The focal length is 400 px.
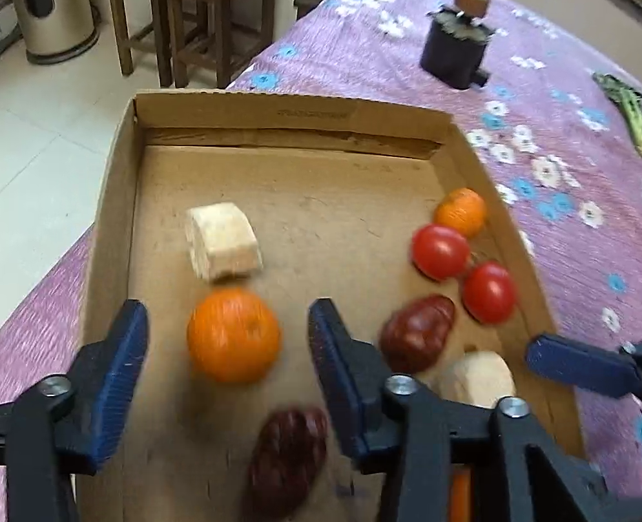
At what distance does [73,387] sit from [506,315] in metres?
0.20

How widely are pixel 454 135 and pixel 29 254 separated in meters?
1.14

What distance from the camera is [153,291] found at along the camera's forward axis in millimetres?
166

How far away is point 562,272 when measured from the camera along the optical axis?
0.815 ft

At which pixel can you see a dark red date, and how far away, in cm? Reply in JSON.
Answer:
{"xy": [289, 461], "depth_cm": 12.6}

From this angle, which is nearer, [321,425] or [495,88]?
[321,425]

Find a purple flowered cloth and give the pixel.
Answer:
(635,248)

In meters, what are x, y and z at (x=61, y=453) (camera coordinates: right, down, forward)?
(-0.047, 0.040, 0.059)

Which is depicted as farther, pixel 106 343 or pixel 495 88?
pixel 495 88

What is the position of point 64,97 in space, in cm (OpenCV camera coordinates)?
(-100.4, -64.1, 124.9)

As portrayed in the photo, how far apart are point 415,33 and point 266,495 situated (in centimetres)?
43.4

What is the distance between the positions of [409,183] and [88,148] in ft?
4.18

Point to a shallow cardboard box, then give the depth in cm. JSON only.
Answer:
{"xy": [292, 119], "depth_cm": 21.5}

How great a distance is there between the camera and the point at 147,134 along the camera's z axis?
0.646 feet

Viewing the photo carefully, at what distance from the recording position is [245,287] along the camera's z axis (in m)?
0.18

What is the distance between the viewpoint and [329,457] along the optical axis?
0.15 meters

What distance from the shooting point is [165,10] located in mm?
1082

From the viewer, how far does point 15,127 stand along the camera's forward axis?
3.698 feet

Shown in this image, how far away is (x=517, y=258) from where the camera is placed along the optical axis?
0.663ft

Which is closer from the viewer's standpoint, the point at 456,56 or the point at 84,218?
the point at 456,56
